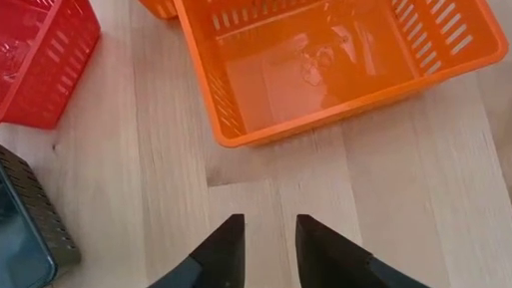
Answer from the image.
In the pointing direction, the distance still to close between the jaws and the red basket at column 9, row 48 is 16.8 centimetres.
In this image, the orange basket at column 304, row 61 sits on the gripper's right.
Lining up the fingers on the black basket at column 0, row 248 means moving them 17.9 centimetres left and 6.7 centimetres down.
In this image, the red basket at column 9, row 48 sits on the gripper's left.
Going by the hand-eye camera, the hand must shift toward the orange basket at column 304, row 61 up.
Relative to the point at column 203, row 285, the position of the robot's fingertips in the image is higher.
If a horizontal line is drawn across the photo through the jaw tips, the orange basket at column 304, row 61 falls above it.
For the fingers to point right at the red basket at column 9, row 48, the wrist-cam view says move up.
